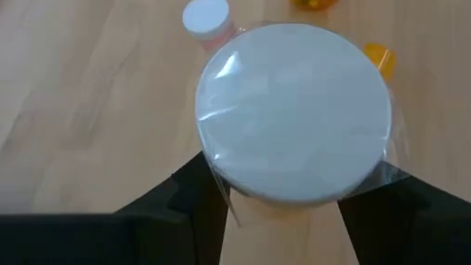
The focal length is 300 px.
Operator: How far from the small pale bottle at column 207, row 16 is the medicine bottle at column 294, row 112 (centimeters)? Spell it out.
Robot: Eleven centimetres.
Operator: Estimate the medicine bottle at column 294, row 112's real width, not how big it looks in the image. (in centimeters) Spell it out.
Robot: Four centimetres.
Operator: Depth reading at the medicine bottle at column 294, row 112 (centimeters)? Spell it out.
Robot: Six centimetres.
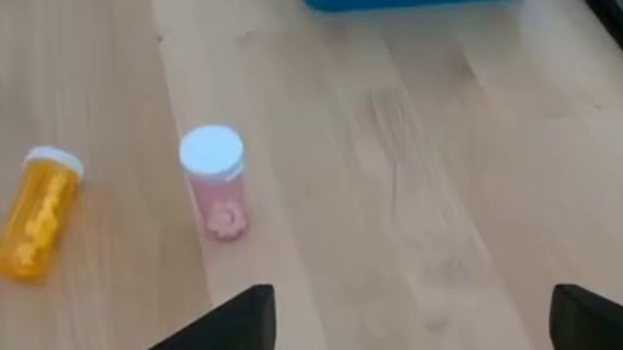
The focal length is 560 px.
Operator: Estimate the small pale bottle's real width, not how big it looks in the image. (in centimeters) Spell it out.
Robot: Two centimetres.
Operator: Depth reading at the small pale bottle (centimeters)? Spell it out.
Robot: Twenty-three centimetres.
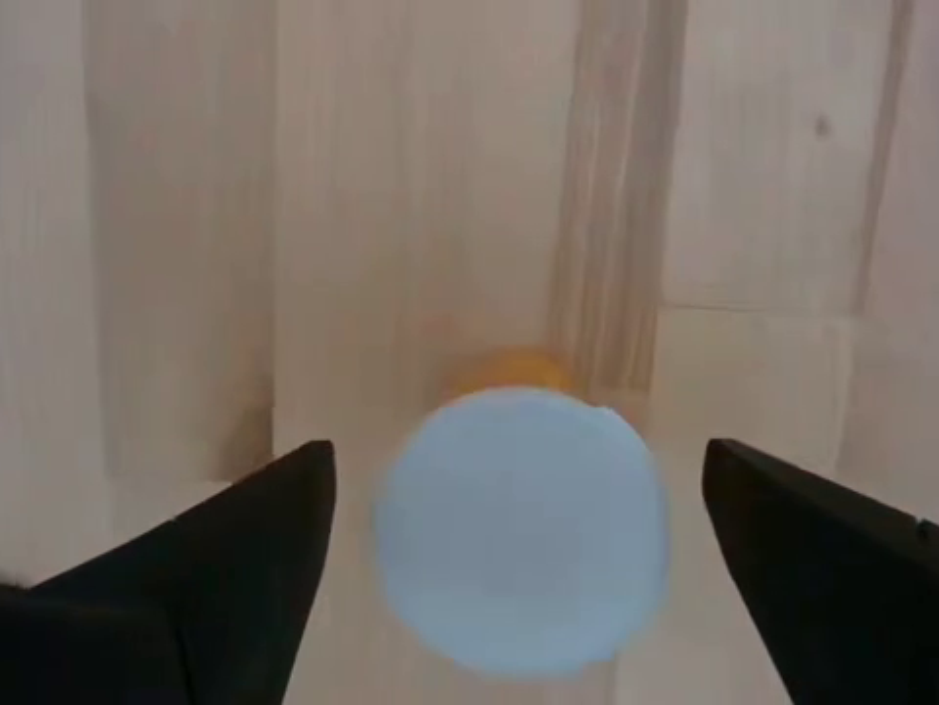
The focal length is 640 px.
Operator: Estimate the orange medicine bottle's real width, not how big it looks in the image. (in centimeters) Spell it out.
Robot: Four centimetres.
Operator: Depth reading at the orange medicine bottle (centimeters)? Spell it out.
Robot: Nine centimetres.
